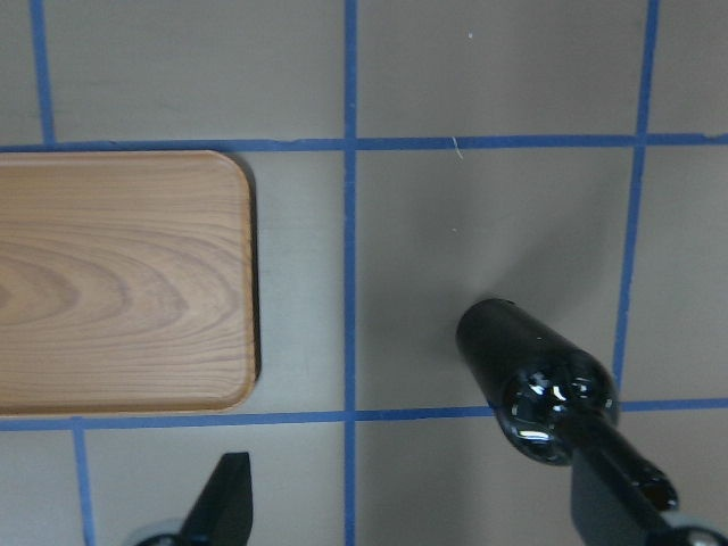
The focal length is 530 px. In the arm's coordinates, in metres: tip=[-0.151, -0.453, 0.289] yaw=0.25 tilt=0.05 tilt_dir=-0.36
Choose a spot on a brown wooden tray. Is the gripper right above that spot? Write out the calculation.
Brown wooden tray: pixel (127, 315)
Going straight down, the gripper lands at: (368, 291)
Gap right in the image ~ -0.207 m
Gap up in the image ~ -0.015 m
Image right, in the arm's axes = (cos(yaw), sin(yaw)) = (cos(0.25), sin(0.25)) = (0.969, 0.247)
Image up, in the arm's axes = (-sin(yaw), cos(yaw)) = (-0.247, 0.969)
Move = gap right * image right + gap up * image up = -0.207 * (0.969, 0.247) + (-0.015) * (-0.247, 0.969) = (-0.197, -0.066) m
Target = tip + move = (-0.151, -0.453) + (-0.197, -0.066) = (-0.348, -0.519) m
Length of the move = sqrt((-0.197)**2 + (-0.066)**2) = 0.208 m
Lined up (within 0.02 m)? 0.208 >= 0.02, so no
